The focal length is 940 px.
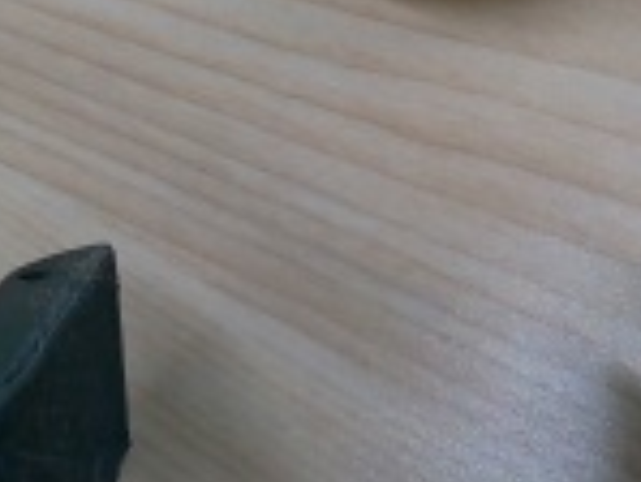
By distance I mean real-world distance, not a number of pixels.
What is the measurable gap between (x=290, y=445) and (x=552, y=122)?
2.27 inches

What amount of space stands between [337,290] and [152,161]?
31 millimetres

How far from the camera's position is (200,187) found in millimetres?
123

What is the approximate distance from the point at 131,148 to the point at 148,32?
21 mm

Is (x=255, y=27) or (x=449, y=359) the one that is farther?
(x=255, y=27)

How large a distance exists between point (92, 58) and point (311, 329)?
0.05m

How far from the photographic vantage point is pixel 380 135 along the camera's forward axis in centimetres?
12.7

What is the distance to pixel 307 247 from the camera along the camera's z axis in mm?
118

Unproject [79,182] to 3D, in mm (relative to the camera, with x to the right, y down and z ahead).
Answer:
(-31, -7, 123)

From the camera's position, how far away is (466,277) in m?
0.12

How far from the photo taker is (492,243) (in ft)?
0.39

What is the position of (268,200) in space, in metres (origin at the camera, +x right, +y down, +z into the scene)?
(-0.007, -0.005, 0.121)

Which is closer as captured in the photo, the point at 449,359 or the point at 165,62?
the point at 449,359

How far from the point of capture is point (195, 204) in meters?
0.12

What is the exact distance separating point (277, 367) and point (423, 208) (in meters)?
0.03

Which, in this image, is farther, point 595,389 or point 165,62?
point 165,62

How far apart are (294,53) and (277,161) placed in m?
0.02

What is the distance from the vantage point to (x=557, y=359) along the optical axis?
110mm

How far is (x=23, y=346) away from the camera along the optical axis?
71 mm

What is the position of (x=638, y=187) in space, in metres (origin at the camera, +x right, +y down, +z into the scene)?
(0.042, -0.007, 0.122)

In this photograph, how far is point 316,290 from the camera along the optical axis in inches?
4.51
